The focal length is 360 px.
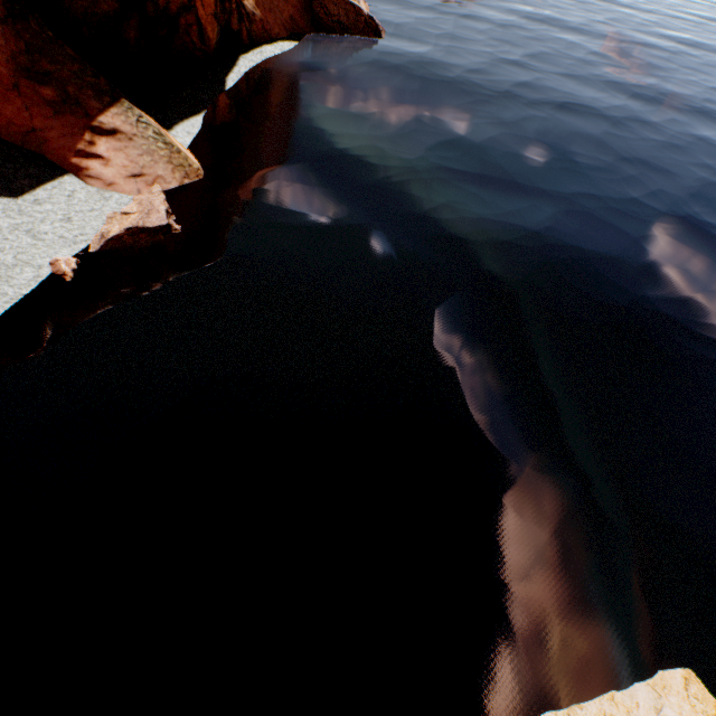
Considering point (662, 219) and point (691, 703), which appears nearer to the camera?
point (691, 703)

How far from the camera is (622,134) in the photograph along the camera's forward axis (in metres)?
21.4

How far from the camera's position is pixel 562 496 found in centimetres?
784

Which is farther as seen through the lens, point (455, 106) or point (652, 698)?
point (455, 106)

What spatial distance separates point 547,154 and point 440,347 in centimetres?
1500

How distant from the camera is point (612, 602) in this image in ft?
22.2

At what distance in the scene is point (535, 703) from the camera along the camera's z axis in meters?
5.77

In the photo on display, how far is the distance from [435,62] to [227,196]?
21.2 meters

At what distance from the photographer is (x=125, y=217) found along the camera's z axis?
10.9 meters

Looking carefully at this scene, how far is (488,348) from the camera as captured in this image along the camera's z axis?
33.0 feet

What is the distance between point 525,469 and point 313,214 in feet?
33.7

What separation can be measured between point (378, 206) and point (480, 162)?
6.79 metres

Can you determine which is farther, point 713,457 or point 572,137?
point 572,137

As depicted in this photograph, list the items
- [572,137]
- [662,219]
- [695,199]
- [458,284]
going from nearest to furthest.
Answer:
[458,284]
[662,219]
[695,199]
[572,137]

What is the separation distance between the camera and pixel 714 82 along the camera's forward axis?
32531 mm

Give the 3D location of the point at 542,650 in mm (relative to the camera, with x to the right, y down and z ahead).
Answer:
(3179, 5053, 6184)

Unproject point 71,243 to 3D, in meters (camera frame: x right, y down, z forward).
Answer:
(-8.01, -3.20, 9.99)

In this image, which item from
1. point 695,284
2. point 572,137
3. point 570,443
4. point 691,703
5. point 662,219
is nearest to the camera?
point 691,703

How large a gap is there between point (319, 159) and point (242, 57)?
10663 mm

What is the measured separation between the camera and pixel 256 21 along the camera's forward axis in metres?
20.4

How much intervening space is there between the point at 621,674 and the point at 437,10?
155ft

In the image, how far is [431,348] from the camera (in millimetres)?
9742

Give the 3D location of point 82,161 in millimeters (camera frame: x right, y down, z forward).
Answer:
(-8540, -6080, 11086)
